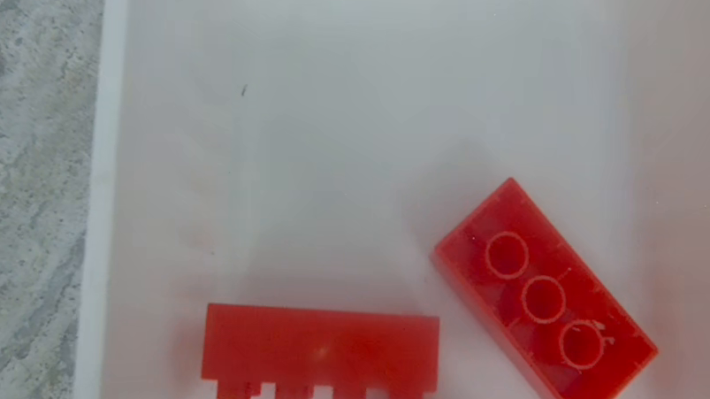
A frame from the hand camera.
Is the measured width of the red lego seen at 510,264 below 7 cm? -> Yes
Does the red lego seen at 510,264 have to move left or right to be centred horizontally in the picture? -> left
